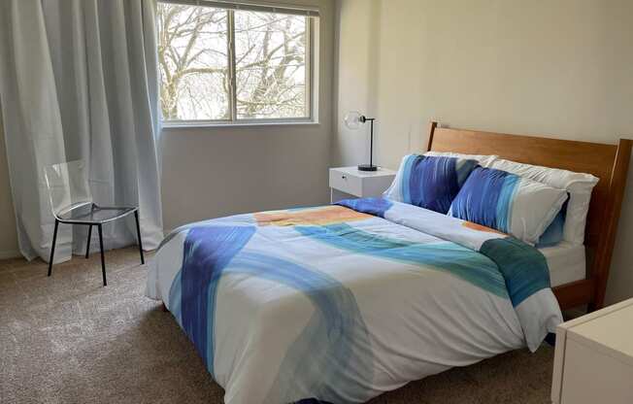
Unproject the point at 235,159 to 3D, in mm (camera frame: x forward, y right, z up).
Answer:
(4457, -684, 356)

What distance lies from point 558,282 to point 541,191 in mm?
440

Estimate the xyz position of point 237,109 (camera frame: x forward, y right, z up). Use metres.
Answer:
(4.49, -0.67, 0.79)

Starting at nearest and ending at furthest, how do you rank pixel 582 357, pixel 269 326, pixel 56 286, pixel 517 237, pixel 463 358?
pixel 582 357 < pixel 269 326 < pixel 463 358 < pixel 517 237 < pixel 56 286

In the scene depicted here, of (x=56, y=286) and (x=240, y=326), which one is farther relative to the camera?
(x=56, y=286)

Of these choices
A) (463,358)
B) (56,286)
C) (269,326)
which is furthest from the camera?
(56,286)

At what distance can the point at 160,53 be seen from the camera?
4.14 meters

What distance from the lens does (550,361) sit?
2.39 m

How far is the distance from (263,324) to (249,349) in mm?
95

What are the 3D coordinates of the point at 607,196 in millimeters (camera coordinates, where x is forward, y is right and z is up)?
(2564, 1412, 26)

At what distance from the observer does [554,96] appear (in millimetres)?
2885

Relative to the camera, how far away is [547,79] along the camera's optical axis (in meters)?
2.92

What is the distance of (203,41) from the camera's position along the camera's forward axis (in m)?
4.25

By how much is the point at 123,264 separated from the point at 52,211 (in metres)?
0.62

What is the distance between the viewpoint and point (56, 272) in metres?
3.52

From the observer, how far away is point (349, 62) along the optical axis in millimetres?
4559

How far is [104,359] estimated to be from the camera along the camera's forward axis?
2.41 m

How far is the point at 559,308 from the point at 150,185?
2949 mm

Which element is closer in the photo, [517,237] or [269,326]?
[269,326]

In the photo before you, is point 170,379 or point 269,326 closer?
point 269,326

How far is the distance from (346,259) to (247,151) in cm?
251

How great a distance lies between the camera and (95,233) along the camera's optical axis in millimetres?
3943

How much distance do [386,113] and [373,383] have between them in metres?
2.66
